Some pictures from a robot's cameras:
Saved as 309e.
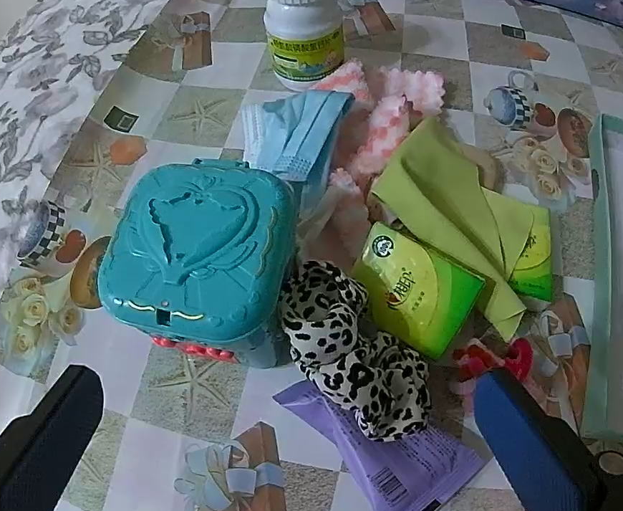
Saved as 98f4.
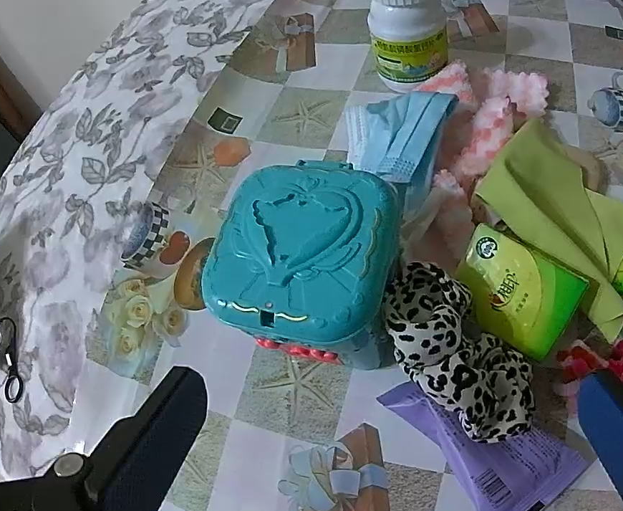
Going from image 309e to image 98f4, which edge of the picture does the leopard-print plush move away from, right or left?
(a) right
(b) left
(b)
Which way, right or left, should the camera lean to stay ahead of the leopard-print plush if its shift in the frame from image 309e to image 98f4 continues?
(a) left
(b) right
(b)
